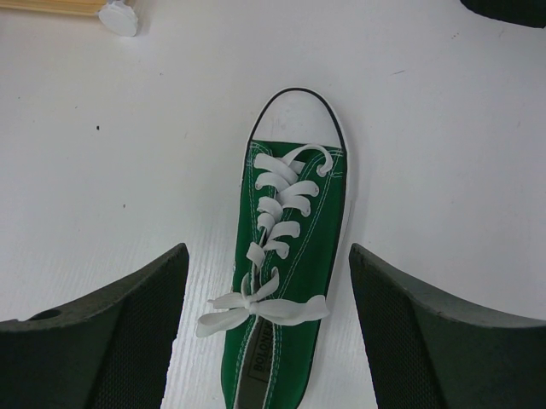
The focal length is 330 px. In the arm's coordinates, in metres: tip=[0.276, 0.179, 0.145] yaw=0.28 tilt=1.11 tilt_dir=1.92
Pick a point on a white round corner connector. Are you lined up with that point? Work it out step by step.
White round corner connector: pixel (118, 16)
Where the gripper would land, going straight down: (282, 263)
Gap right in the image ≈ -0.164 m
Gap up in the image ≈ 0.245 m
Image right, in the arm's axes = (cos(yaw), sin(yaw)) = (cos(0.28), sin(0.28)) = (0.961, 0.276)
Image up, in the arm's axes = (-sin(yaw), cos(yaw)) = (-0.276, 0.961)
Move = gap right × image right + gap up × image up = -0.164 × (0.961, 0.276) + 0.245 × (-0.276, 0.961) = (-0.225, 0.190) m
Target = tip + move = (0.276, 0.179) + (-0.225, 0.190) = (0.051, 0.369) m
Length of the move = √((-0.225)² + 0.190²) = 0.294 m
Lined up (within 0.02 m)? 0.294 ≥ 0.02, so no
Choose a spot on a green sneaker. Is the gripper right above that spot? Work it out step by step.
Green sneaker: pixel (293, 210)
Where the gripper would land, going straight down: (282, 263)
Gap right in the image ≈ 0.007 m
Gap up in the image ≈ 0.036 m
Image right, in the arm's axes = (cos(yaw), sin(yaw)) = (cos(0.28), sin(0.28)) = (0.961, 0.276)
Image up, in the arm's axes = (-sin(yaw), cos(yaw)) = (-0.276, 0.961)
Move = gap right × image right + gap up × image up = 0.007 × (0.961, 0.276) + 0.036 × (-0.276, 0.961) = (-0.003, 0.037) m
Target = tip + move = (0.276, 0.179) + (-0.003, 0.037) = (0.273, 0.216) m
Length of the move = √((-0.003)² + 0.037²) = 0.037 m
Lined up (within 0.02 m)? 0.037 ≥ 0.02, so no
